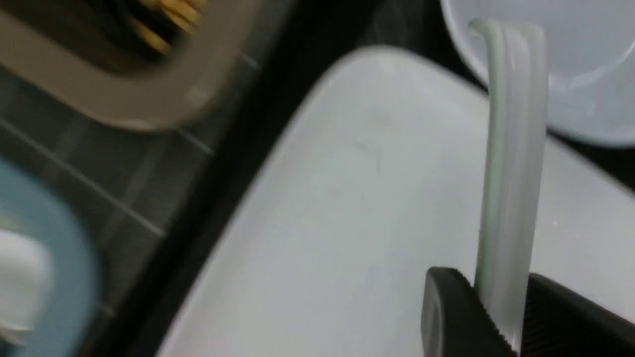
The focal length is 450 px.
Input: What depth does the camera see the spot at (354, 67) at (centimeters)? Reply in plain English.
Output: The distance between the lens and the spot at (354, 67) is 21.6 cm.
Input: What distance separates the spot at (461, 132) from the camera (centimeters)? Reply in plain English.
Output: The spot at (461, 132) is at a depth of 21.1 cm.
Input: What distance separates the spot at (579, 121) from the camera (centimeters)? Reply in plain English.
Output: The spot at (579, 121) is at a depth of 20.6 cm.
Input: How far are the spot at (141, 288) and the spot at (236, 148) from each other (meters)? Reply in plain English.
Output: The distance separating the spot at (141, 288) and the spot at (236, 148) is roughly 0.081 m.
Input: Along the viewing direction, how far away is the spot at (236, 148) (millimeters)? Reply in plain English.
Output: The camera is separated from the spot at (236, 148) by 217 mm.
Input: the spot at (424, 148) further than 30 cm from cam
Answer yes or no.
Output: no
